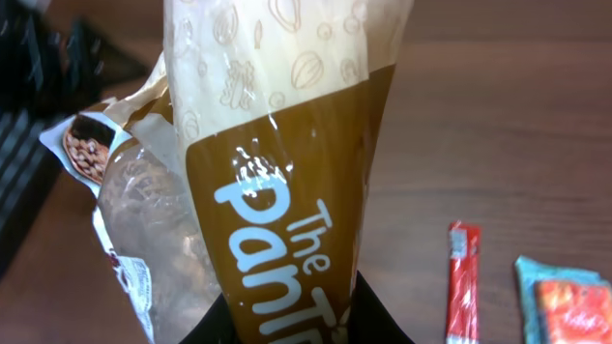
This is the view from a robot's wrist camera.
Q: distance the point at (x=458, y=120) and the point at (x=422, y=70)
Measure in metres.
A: ~0.103 m
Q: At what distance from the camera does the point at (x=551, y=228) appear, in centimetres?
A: ~35.7 cm
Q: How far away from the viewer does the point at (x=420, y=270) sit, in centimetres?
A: ~36.4 cm
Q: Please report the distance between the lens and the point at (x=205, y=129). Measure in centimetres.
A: ~5.8 cm
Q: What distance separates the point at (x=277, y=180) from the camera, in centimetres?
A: ~5.8 cm
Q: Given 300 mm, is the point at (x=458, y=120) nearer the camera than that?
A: no
